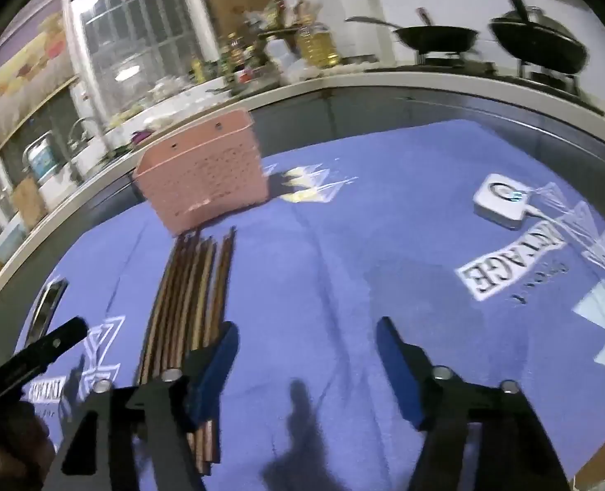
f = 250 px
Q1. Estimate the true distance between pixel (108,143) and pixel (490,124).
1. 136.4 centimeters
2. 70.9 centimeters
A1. 1. 136.4 centimeters

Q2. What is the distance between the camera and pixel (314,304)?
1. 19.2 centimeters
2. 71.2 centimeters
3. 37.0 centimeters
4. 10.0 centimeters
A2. 1. 19.2 centimeters

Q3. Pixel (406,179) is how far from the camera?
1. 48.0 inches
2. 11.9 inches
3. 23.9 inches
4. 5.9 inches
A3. 2. 11.9 inches

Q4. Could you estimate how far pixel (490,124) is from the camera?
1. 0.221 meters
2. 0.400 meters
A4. 2. 0.400 meters

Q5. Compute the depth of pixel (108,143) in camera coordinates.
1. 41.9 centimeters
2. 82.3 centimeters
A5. 2. 82.3 centimeters

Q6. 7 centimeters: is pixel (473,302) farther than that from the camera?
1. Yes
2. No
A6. 1. Yes

